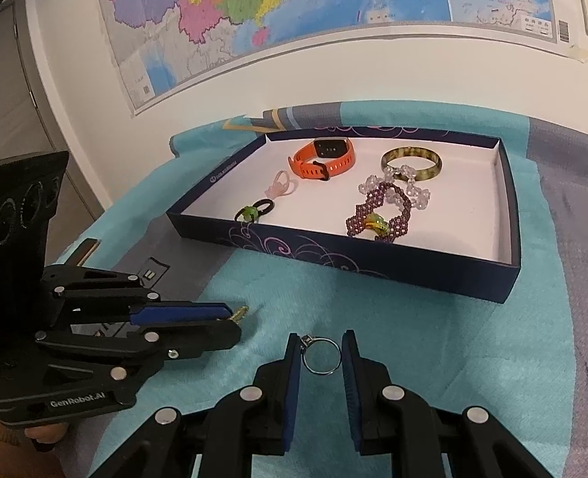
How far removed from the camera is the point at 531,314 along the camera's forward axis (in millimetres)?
110

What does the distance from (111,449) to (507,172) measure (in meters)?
0.36

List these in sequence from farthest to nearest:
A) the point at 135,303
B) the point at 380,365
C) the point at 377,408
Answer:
the point at 135,303, the point at 380,365, the point at 377,408

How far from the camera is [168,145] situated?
661 mm

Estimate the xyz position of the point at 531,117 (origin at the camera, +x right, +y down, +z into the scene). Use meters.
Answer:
(0.278, -0.161, 0.220)

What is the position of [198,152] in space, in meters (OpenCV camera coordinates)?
(-0.204, -0.188, 0.548)

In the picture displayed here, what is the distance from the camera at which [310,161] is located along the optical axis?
1.044 ft

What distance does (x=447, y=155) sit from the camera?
0.821ft

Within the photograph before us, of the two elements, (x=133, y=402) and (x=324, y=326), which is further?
(x=324, y=326)

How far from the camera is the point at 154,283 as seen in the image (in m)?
0.23

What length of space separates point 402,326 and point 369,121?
0.974 ft

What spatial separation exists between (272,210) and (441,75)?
26.9 cm

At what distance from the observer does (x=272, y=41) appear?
0.35 meters

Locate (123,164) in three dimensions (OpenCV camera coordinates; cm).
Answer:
(-64.8, -29.8, 88.6)

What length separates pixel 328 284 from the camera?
0.17m

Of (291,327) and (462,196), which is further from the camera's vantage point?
(462,196)

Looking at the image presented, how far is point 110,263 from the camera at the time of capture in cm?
29.4

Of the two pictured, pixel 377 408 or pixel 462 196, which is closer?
pixel 377 408

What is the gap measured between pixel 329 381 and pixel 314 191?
0.594 ft

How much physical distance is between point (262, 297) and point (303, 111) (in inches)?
12.49

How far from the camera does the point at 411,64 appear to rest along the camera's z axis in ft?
0.92

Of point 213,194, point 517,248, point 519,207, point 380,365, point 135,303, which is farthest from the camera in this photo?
point 213,194

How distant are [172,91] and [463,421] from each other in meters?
0.69
